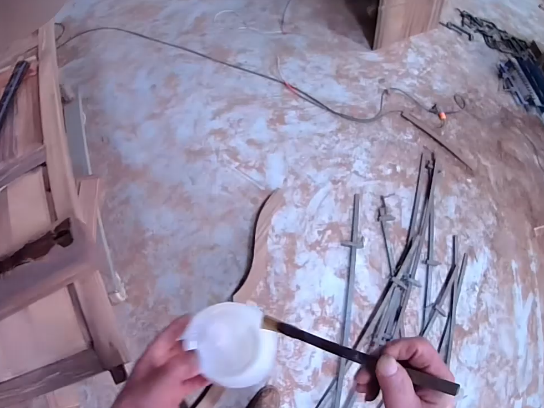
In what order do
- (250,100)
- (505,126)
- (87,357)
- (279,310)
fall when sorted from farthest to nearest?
(505,126), (250,100), (279,310), (87,357)

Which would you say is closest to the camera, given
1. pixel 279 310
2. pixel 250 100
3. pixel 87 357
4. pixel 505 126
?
pixel 87 357

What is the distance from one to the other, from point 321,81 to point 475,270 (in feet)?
3.962

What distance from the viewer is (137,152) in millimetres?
1470

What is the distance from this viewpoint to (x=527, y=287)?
133.9 cm

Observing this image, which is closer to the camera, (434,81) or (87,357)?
(87,357)

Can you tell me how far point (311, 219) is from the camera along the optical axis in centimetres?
142.8

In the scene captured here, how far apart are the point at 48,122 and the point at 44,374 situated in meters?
0.518

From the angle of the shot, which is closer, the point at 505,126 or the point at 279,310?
the point at 279,310

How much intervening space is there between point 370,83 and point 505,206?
0.992 meters

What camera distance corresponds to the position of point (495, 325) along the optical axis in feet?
4.255

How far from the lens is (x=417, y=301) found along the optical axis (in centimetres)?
132.3

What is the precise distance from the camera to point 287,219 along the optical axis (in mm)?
1416

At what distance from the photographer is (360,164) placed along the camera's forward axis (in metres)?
1.542

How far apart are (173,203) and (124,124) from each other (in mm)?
501

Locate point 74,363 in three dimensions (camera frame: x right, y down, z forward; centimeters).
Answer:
(-34.2, 26.5, 46.7)

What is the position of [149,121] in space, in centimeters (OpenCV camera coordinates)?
(-57.4, -39.9, 151.0)

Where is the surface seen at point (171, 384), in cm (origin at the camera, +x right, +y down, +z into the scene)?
(-9.8, 17.2, 28.5)

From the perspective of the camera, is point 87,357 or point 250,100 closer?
point 87,357

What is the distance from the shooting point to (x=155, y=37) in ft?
5.563

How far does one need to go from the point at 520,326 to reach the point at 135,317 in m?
1.810

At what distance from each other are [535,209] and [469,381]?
3.397 feet

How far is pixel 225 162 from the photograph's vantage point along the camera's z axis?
4.880ft
